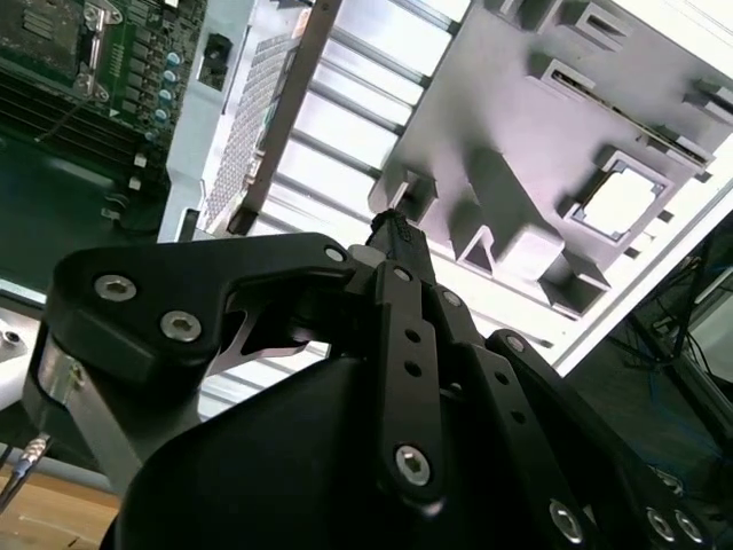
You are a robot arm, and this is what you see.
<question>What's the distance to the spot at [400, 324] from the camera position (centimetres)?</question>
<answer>9.7 centimetres.</answer>
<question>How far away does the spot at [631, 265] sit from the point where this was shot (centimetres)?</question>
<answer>40.7 centimetres.</answer>
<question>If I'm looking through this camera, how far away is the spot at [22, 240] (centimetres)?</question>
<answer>26.8 centimetres.</answer>
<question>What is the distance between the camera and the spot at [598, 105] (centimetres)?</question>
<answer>33.1 centimetres.</answer>
